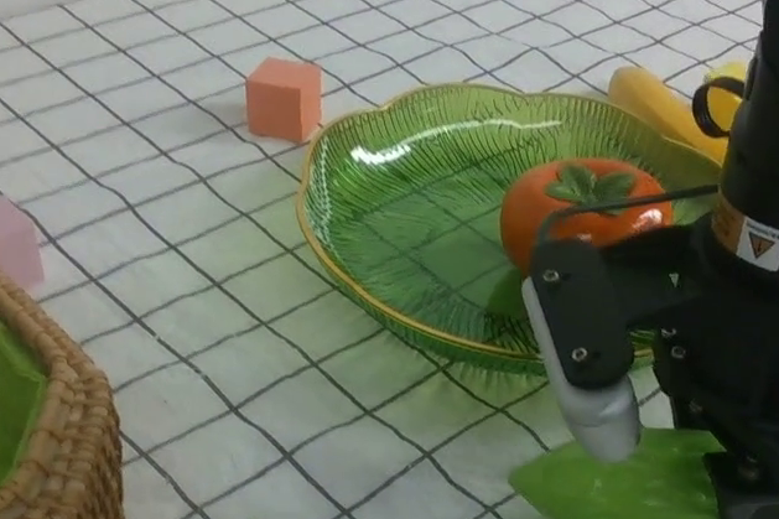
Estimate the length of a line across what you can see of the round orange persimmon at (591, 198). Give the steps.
Real size ≈ 8.5 cm
Opposite edges: (500, 231), (653, 177)
Size in the image = √((653 − 500)² + (231 − 177)²) = 162 px
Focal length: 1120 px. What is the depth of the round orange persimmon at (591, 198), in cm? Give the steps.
Distance from the camera = focal length × real size / size in the image = 1120 × 8.5 / 162 = 58.8 cm
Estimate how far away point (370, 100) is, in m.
0.780
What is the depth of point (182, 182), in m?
0.680
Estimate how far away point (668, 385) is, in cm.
45.5
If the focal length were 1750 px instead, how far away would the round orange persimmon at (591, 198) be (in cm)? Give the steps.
Distance from the camera = focal length × real size / size in the image = 1750 × 8.5 / 162 = 91.8 cm
